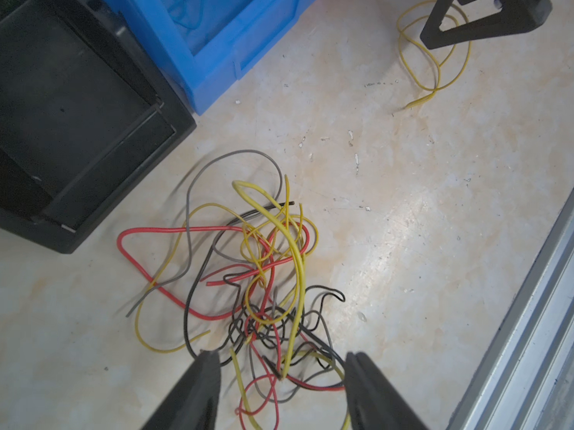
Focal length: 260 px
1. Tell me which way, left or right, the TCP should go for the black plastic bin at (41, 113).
left
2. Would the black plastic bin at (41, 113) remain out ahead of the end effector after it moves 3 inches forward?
Yes.
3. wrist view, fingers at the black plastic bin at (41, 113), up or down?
up
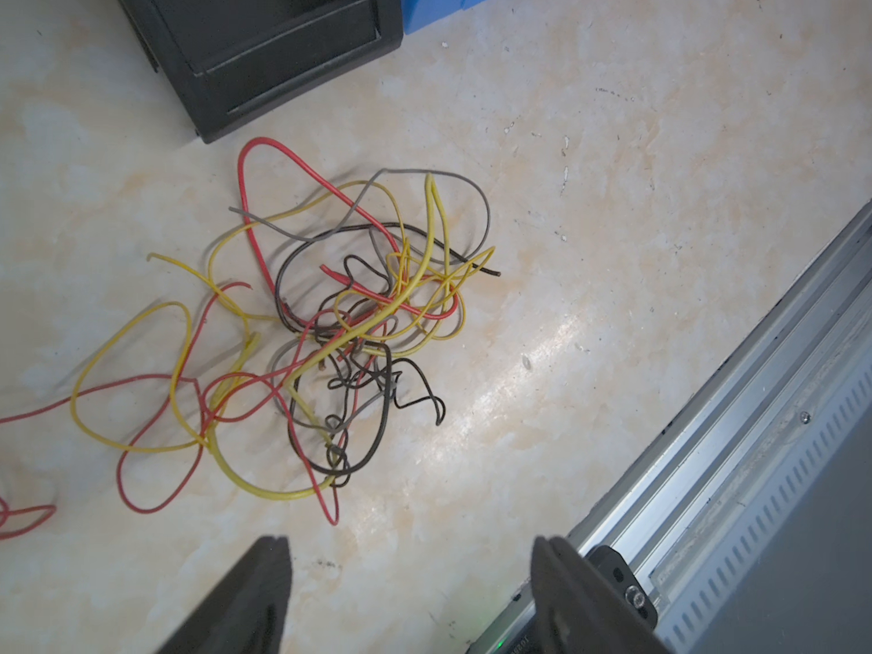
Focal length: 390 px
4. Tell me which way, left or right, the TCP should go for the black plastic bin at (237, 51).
left
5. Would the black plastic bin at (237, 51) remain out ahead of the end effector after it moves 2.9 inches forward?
Yes.
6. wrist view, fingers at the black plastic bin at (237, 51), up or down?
up
